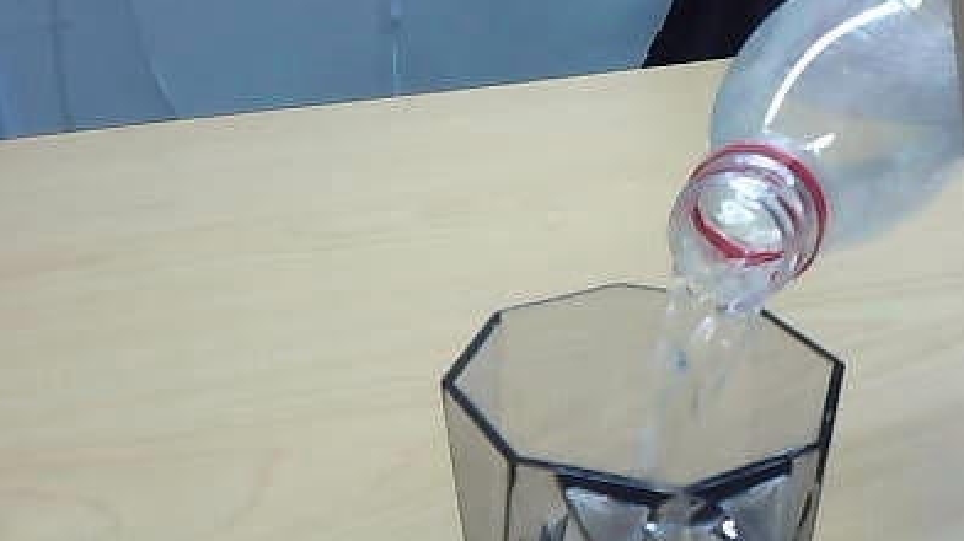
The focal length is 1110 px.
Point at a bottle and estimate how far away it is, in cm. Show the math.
Pixel: (834, 109)
Endpoints: (755, 33), (896, 219)
Apparent size = √((896 − 755)² + (219 − 33)²) = 233 px
Physical size ≈ 5.5 cm
Depth = focal length × physical size / apparent size = 1110 × 5.5 / 233 = 26.2 cm
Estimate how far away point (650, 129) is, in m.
0.667
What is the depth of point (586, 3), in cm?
190.3
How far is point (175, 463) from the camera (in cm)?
37.6
